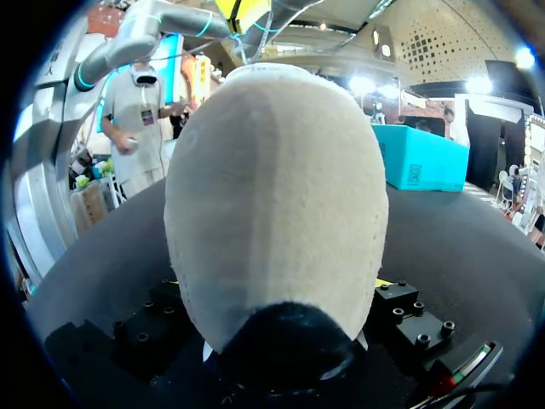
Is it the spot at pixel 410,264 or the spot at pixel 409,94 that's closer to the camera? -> the spot at pixel 410,264
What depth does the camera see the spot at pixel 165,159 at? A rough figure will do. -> roughly 0.93 m
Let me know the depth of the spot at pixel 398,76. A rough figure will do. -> roughly 3.34 m
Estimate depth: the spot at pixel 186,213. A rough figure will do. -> roughly 0.05 m
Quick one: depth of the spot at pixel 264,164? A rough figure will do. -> roughly 0.04 m
